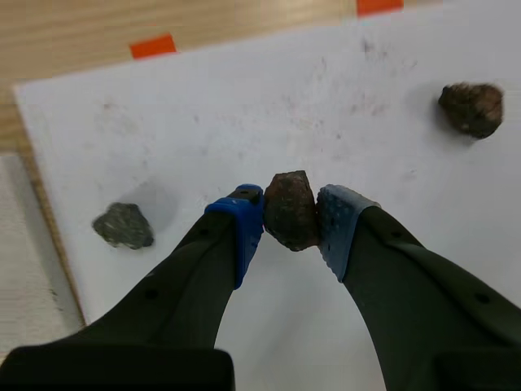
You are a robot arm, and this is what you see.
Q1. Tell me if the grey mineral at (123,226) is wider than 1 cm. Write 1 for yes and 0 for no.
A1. 1

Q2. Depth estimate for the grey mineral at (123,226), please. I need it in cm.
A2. Its depth is about 14.2 cm.

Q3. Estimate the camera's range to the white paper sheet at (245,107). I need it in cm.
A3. About 14.9 cm.

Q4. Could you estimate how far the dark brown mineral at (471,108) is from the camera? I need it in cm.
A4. It's roughly 13.0 cm from the lens.

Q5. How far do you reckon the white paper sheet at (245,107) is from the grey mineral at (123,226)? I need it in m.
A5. Estimated: 0.077 m.

